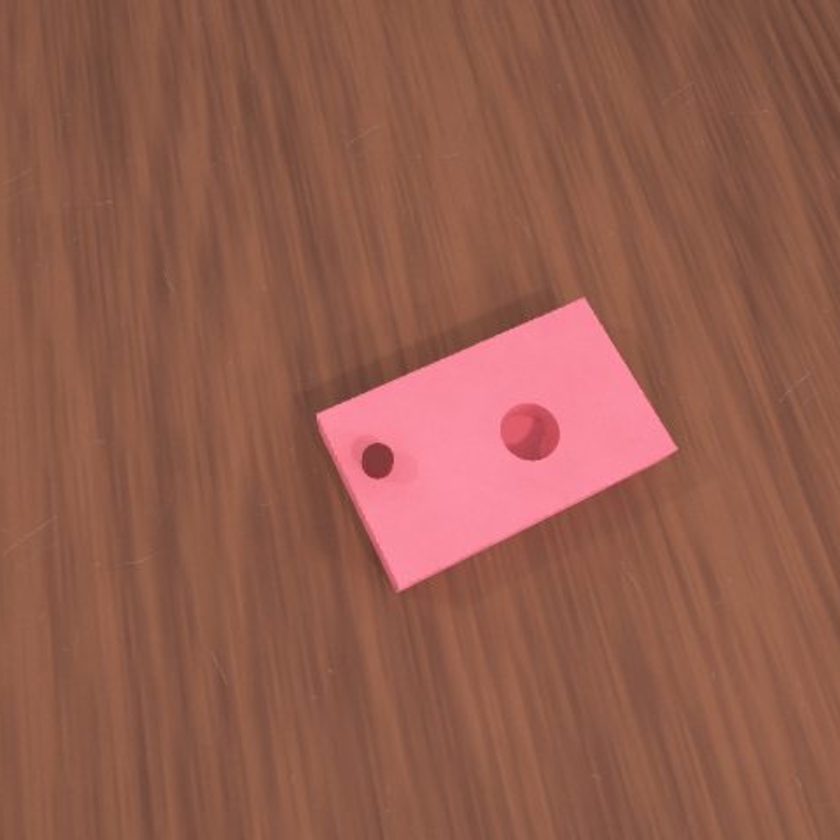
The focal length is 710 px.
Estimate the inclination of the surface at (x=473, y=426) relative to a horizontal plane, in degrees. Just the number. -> 0
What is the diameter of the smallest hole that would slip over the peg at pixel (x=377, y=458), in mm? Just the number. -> 13
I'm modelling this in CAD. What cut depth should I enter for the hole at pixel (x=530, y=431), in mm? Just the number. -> 17
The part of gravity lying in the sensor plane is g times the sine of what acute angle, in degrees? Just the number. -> 19
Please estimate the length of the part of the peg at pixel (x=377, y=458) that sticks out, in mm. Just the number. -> 9
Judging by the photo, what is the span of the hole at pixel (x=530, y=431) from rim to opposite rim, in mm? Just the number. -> 25
